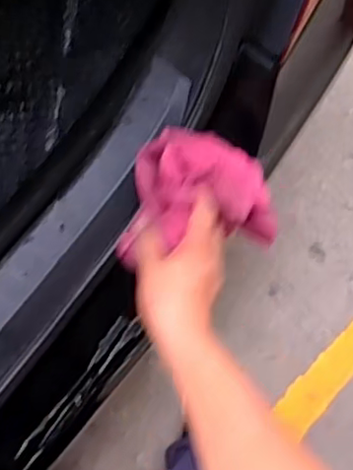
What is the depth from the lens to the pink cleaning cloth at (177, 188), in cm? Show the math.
Edge pixels: (118, 240), (273, 240)
Real span across the view ≈ 14.4 cm
Span in pixels = 273 − 118 = 155 px
Focal length ≈ 630 px
Distance from the camera = focal length × real span ÷ span in pixels = 630 × 14.4 ÷ 155 = 58.5 cm
